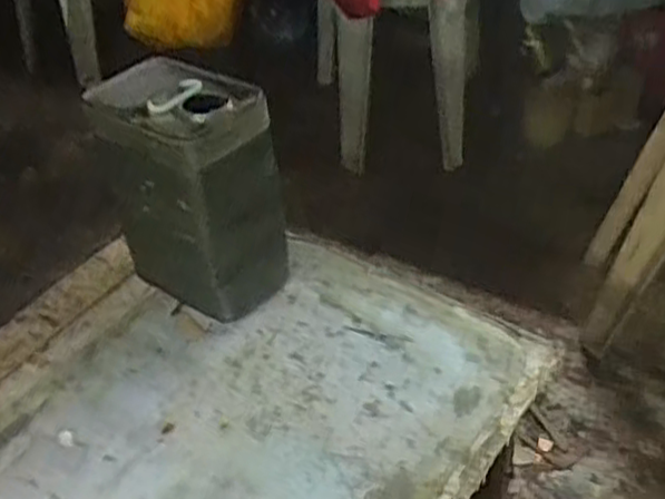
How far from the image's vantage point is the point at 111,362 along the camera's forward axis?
32.34 inches

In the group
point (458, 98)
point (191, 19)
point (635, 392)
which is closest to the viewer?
point (635, 392)

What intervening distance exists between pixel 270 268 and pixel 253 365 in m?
0.113

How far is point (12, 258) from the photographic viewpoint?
1640mm

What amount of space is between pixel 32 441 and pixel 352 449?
299 millimetres

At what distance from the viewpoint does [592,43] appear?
156.1cm

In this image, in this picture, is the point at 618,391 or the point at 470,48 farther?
the point at 470,48

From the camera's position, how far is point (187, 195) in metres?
0.750

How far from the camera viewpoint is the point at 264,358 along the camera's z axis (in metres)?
0.812

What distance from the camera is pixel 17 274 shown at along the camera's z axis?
1587mm

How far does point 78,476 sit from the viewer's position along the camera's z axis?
72.3 cm

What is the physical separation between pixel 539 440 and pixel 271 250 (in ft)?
2.076

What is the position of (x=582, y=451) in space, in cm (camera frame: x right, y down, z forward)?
(39.5, 32.0, 124.5)

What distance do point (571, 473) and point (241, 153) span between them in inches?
30.48

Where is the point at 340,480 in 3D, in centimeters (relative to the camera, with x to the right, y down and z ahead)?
(0.7, 20.3, 70.1)

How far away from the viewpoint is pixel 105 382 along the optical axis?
2.637ft

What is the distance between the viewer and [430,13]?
63.52 inches

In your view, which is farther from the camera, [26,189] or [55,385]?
[26,189]

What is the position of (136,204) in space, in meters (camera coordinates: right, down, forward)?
(-0.197, -0.045, 0.813)

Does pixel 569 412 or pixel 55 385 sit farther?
pixel 569 412

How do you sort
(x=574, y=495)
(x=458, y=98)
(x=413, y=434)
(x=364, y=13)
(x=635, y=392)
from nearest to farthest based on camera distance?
(x=413, y=434)
(x=574, y=495)
(x=635, y=392)
(x=364, y=13)
(x=458, y=98)

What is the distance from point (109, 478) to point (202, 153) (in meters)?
0.300
